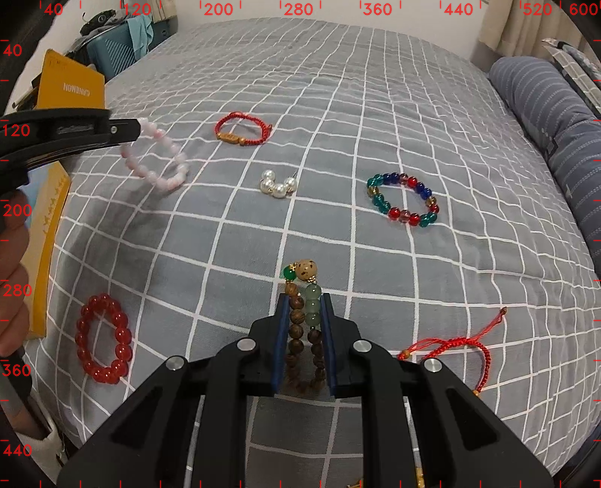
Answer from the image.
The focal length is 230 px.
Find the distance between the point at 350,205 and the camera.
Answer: about 18.9 centimetres
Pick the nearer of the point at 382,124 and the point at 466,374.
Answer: the point at 466,374
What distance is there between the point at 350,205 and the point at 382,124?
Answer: about 17.4 centimetres
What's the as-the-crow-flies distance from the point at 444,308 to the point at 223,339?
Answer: about 15.8 centimetres
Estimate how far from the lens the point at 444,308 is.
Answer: about 14.7 centimetres
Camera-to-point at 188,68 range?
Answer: about 43.2 centimetres
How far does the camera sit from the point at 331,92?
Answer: about 32.5 centimetres
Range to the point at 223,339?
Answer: about 13.3 centimetres
